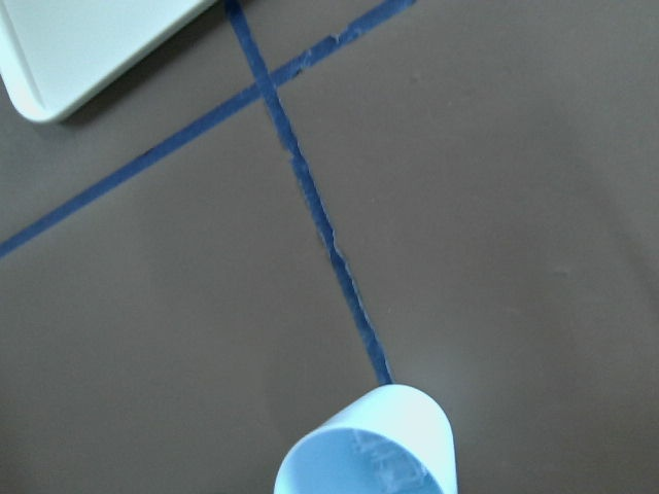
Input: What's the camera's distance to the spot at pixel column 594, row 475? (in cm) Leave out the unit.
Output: 23.7
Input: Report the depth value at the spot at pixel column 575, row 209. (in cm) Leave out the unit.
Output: 23.4
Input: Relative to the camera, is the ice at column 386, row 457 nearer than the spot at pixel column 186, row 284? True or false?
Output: true
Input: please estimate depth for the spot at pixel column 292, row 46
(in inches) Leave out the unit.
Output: 11.0
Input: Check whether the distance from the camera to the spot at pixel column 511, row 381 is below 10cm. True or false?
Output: false
